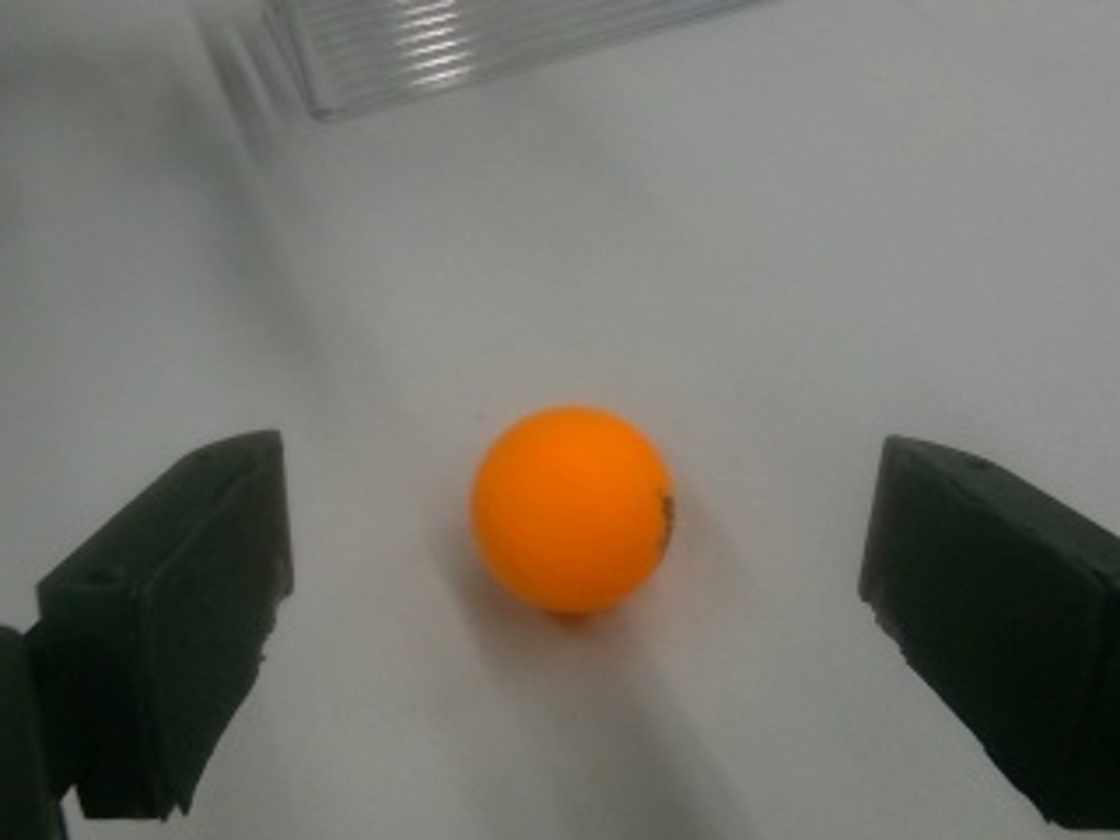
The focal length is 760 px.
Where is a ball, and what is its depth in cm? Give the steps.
Pixel: (572, 509)
Endpoints: (572, 407), (572, 617)
Size in pixels = 617 - 407 = 210 px
True size ≈ 4.0 cm
Depth = focal length · true size / size in pixels = 760 · 4.0 / 210 = 14.5 cm
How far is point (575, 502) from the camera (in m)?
0.137
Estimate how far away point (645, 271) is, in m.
0.223
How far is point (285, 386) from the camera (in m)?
0.202
